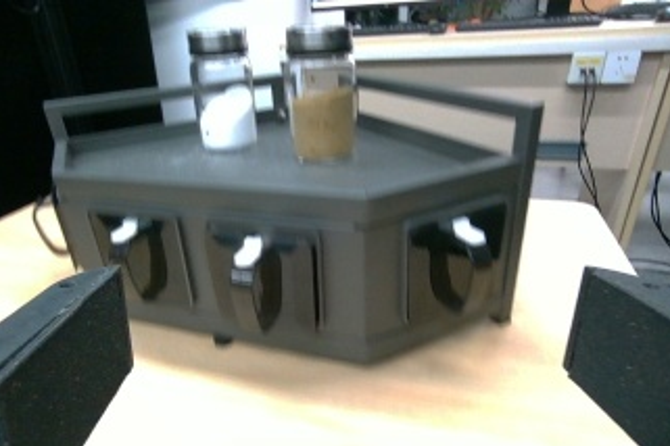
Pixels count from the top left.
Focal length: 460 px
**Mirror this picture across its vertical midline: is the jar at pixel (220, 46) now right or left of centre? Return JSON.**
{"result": "right"}

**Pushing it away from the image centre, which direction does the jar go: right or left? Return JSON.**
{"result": "left"}

